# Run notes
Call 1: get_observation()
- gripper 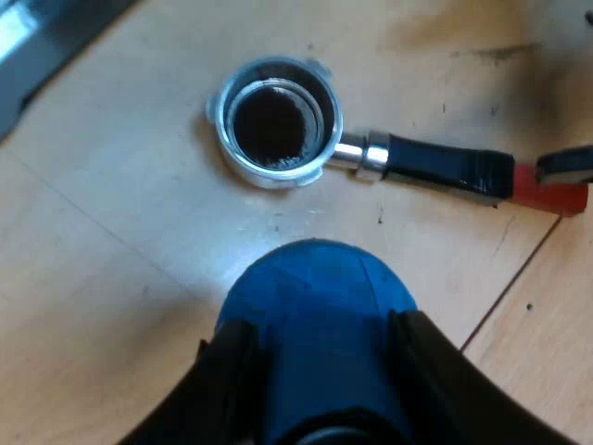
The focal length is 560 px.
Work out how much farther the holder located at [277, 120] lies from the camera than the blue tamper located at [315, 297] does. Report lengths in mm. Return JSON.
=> {"answer_mm": 160}
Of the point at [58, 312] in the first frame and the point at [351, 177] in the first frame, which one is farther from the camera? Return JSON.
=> {"answer": "point at [351, 177] in the first frame"}
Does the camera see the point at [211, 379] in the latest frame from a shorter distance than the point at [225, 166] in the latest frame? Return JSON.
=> {"answer": true}
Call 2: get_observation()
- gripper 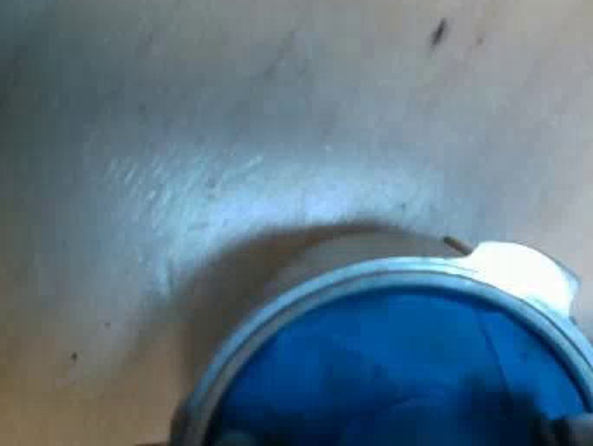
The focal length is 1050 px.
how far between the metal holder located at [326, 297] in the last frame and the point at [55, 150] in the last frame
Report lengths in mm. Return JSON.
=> {"answer_mm": 55}
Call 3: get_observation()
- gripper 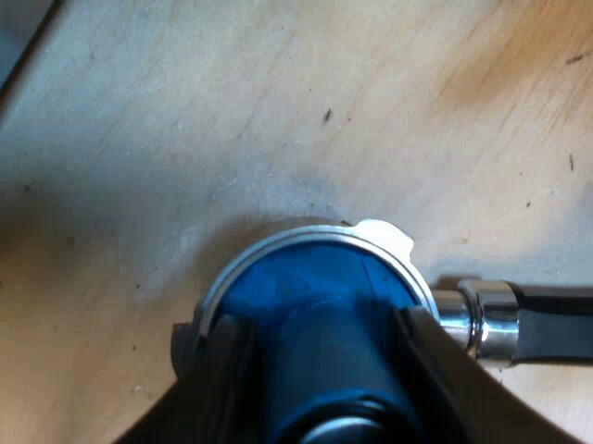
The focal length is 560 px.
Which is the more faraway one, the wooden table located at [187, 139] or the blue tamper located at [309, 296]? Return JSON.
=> {"answer": "wooden table"}
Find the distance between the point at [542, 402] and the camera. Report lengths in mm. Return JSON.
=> {"answer_mm": 180}
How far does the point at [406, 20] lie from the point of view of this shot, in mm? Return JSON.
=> {"answer_mm": 163}
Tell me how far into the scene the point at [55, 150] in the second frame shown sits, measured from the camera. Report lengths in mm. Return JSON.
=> {"answer_mm": 159}
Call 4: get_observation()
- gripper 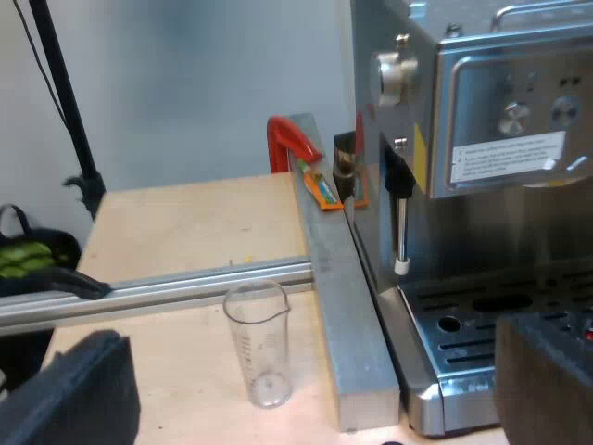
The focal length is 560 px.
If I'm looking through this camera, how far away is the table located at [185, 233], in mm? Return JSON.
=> {"answer_mm": 739}
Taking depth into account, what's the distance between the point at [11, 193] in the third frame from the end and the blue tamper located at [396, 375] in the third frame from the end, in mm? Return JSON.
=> {"answer_mm": 69}
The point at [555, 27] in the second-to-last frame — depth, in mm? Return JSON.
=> {"answer_mm": 174}
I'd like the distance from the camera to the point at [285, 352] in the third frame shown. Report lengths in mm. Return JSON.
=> {"answer_mm": 99}
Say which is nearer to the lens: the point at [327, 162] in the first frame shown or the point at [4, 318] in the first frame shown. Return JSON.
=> {"answer": "point at [4, 318] in the first frame shown"}
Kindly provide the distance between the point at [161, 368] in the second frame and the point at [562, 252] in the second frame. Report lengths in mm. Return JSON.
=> {"answer_mm": 68}
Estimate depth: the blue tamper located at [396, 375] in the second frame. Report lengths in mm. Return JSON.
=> {"answer_mm": 120}
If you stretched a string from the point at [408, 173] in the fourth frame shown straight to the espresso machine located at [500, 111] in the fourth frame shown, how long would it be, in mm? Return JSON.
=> {"answer_mm": 133}
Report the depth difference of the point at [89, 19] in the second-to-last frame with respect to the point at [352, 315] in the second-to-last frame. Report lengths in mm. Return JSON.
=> {"answer_mm": 31}
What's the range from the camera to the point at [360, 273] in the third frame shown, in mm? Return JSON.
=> {"answer_mm": 125}
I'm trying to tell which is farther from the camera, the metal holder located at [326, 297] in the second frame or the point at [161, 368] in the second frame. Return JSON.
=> {"answer": "point at [161, 368] in the second frame"}
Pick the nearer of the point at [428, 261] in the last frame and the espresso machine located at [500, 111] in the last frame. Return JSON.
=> {"answer": "espresso machine located at [500, 111] in the last frame"}
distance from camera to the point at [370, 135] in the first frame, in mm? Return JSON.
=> {"answer_mm": 295}
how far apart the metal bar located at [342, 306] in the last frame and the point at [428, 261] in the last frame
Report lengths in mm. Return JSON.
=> {"answer_mm": 91}
